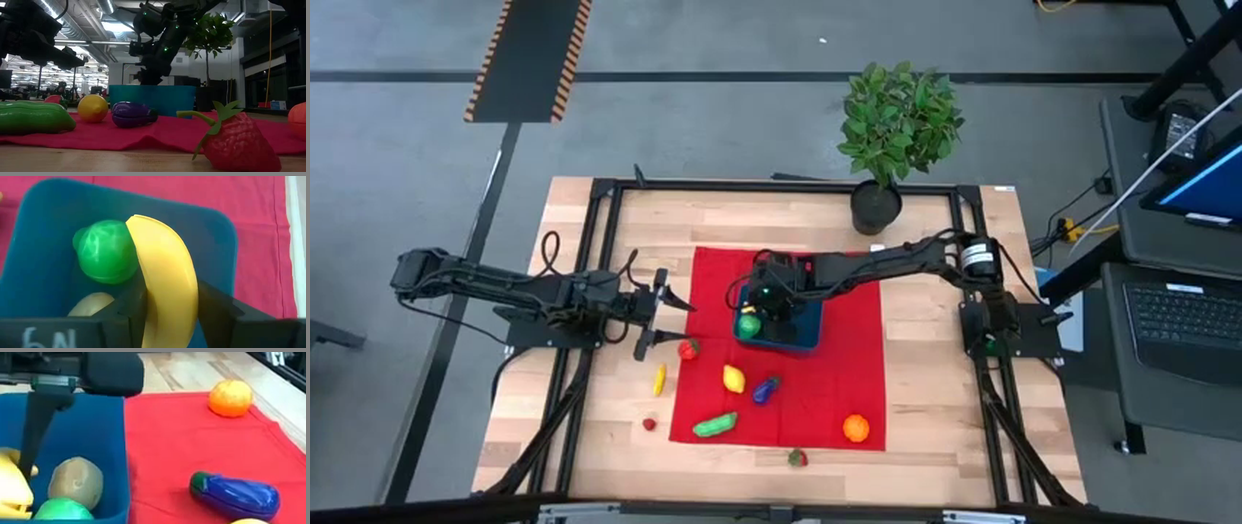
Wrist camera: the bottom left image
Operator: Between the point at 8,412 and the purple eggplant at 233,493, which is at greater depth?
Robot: The point at 8,412.
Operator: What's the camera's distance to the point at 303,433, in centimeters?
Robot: About 44.4 centimeters.
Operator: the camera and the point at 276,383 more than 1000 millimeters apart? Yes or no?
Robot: No.
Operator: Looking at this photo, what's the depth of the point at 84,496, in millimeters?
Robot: About 273 millimeters.
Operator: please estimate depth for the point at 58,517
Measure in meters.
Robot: About 0.227 meters.
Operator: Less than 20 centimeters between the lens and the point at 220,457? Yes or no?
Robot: No.
